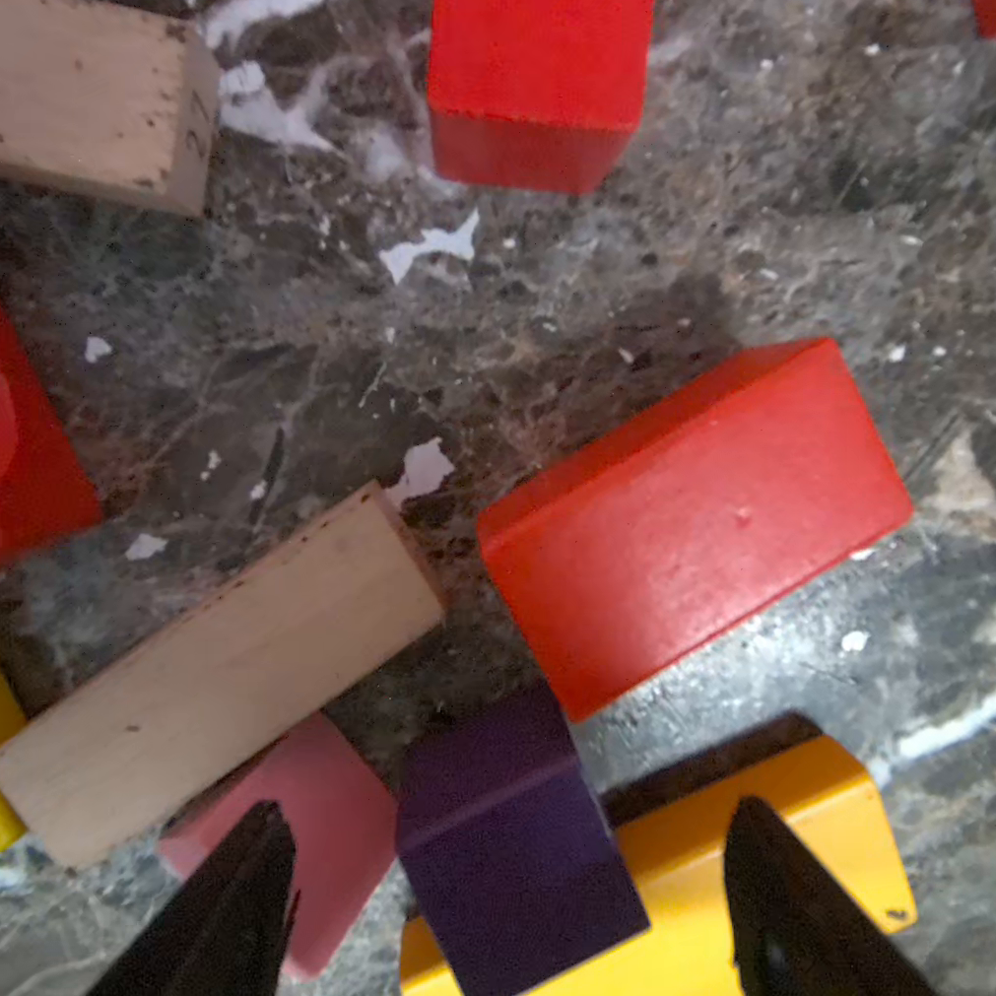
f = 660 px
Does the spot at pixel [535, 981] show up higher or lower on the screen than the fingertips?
Lower
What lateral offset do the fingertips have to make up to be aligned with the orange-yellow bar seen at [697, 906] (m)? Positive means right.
0.03
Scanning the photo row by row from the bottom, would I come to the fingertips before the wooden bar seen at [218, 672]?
Yes
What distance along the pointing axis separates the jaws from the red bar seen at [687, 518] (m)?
0.02
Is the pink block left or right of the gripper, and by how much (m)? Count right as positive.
-0.03
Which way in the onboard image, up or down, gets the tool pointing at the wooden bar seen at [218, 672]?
up
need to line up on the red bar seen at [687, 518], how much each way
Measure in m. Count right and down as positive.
[0.03, -0.04]
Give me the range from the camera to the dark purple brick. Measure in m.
0.10
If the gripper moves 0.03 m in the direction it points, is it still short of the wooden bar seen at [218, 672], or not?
No
